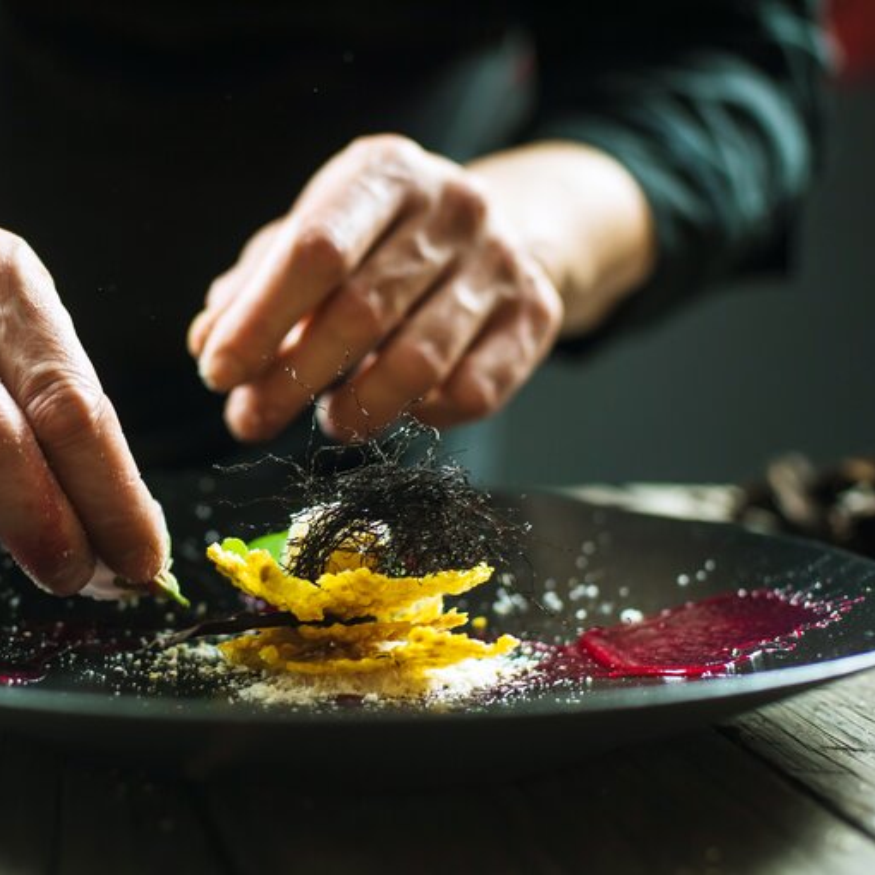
**Could you tell me how long the yellow crispy garnish at (366, 601) is in the real world?
A: 8.4 cm
B: 14.7 cm**
A: 8.4 cm

**Could you tell me how long the black nest garnish at (397, 508) is in the real world?
A: 6.6 cm
B: 4.1 cm**
A: 6.6 cm

**Estimate, in the real 3D scene, the distance from the black nest garnish at (397, 508) to the yellow crispy garnish at (366, 601).
A: 3.3 cm
B: 1.8 cm**
A: 3.3 cm

**What depth would a depth sensor at the camera report for the yellow crispy garnish at (366, 601)?
A: 58.2 cm
B: 26.8 cm**
A: 58.2 cm

